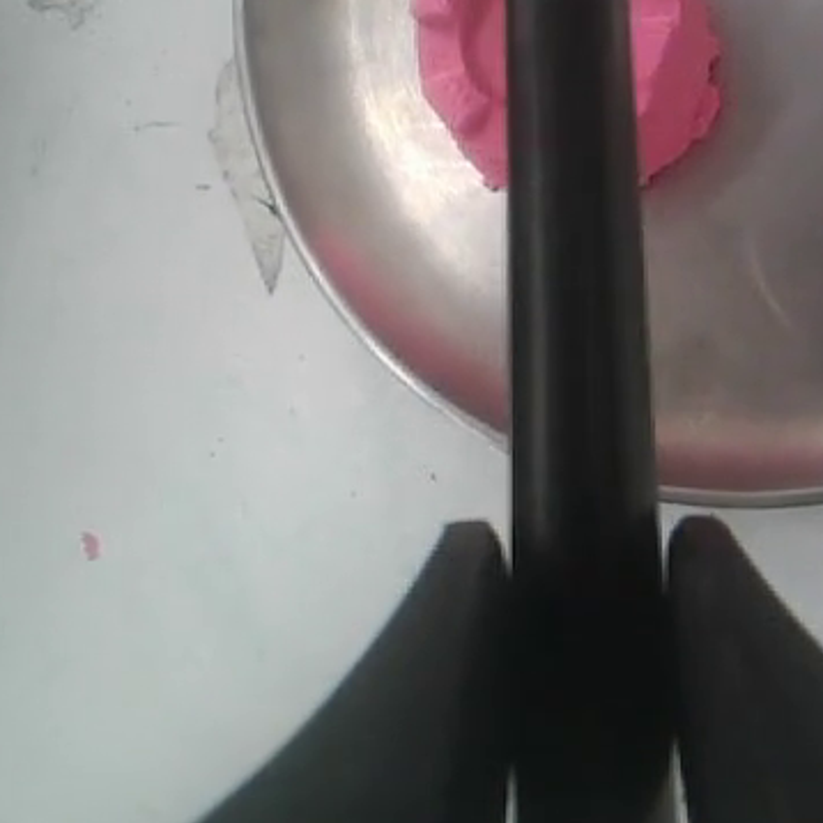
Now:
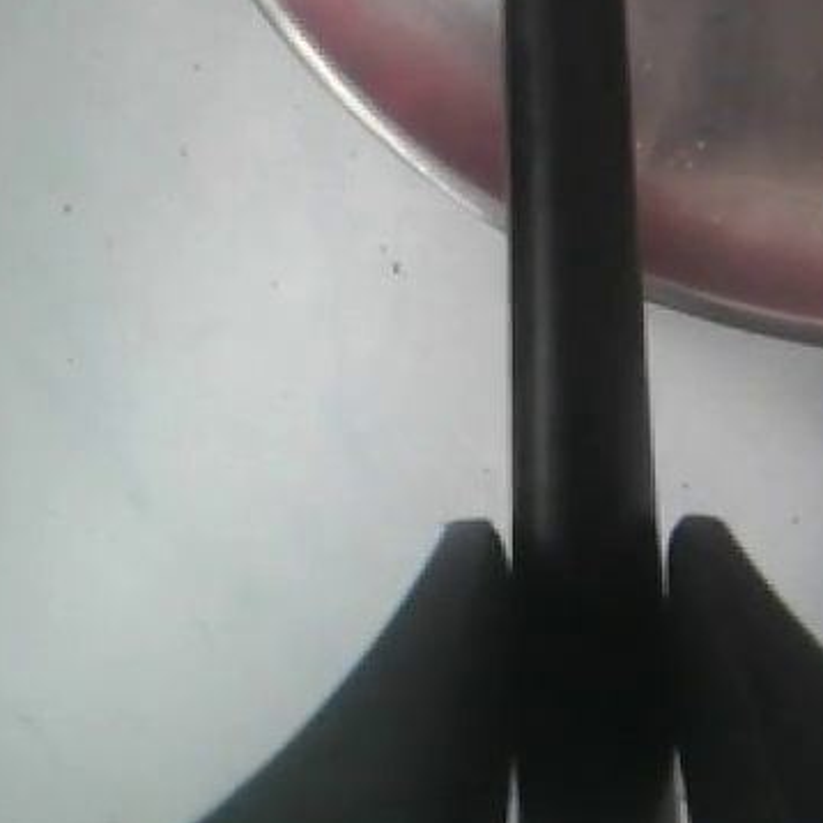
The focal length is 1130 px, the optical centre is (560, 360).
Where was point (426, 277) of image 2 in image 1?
[454, 482]
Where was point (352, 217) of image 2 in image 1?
[404, 447]
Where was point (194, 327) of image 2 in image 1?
[300, 527]
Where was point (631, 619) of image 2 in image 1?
on the gripper
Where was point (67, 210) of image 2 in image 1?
[211, 455]
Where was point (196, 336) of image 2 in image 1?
[301, 533]
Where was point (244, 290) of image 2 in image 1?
[334, 500]
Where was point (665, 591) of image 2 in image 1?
on the gripper
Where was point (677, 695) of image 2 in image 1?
on the gripper
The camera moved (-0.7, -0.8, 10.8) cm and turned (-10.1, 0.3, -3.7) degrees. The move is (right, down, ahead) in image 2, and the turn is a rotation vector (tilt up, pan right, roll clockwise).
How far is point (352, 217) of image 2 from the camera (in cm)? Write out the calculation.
Match in image 1: (404, 447)
Lens distortion: small
Without the rotation = (404, 447) rotated by (10.1, -0.3, 3.7) degrees = (399, 237)
Shift in x = 399 − 352 = 47 px
Pixels from centre = 399 − 560 = -161 px
Depth = (focal length × move right − pixels from centre × move ahead) / shift = (1130 × (-0.7) − (-161) × 10.8) / 47 = (-791 − (-1738.8)) / 47 = 947.8 / 47 = 20.2 cm
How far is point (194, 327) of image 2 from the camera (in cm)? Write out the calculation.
Match in image 1: (300, 527)
Lens distortion: small
Without the rotation = (300, 527) rotated by (10.1, -0.3, 3.7) degrees = (292, 310)
Shift in x = 292 − 194 = 98 px
Pixels from centre = 292 − 560 = -268 px
Depth = (focal length × move right − pixels from centre × move ahead) / shift = (1130 × (-0.7) − (-268) × 10.8) / 98 = (-791 − (-2894.4)) / 98 = 2103.4 / 98 = 21.5 cm
